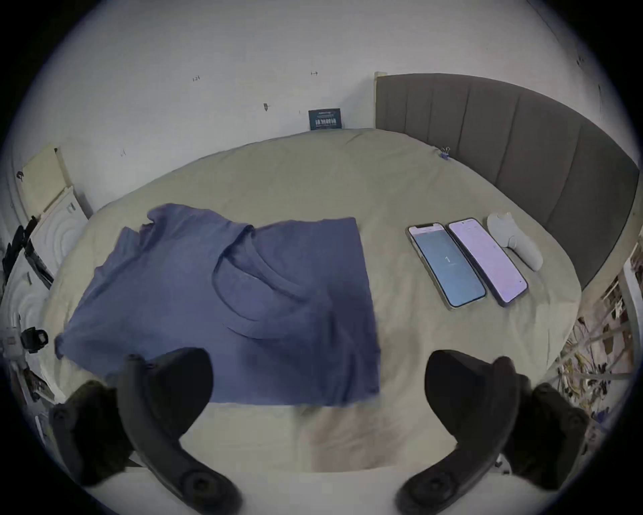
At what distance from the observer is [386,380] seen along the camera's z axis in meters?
0.149

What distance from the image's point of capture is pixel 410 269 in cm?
22.9

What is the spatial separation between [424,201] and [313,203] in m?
0.210

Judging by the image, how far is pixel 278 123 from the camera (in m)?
0.847

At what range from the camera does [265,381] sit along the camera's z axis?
0.505 ft

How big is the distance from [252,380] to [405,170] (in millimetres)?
489

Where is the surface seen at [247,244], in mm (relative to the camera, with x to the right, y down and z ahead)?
(-105, -19, 259)

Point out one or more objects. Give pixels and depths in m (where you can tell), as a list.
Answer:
- white controller (516, 240)
- grey headboard (522, 157)
- shirt (173, 295): 0.216 m

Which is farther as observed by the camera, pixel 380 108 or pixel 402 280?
pixel 380 108

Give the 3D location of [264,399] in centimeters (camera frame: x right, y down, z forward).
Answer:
(-5.4, 13.3, 14.3)

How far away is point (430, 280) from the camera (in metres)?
0.216

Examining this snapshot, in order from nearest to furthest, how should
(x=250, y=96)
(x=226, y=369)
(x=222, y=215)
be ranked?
1. (x=226, y=369)
2. (x=222, y=215)
3. (x=250, y=96)

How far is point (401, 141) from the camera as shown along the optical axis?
21.48 inches

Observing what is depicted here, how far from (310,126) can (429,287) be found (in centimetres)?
104.3

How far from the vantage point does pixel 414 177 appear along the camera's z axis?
1.223 ft

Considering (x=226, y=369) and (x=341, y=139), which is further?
(x=341, y=139)

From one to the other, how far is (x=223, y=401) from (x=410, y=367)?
0.625ft

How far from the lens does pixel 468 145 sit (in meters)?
0.353
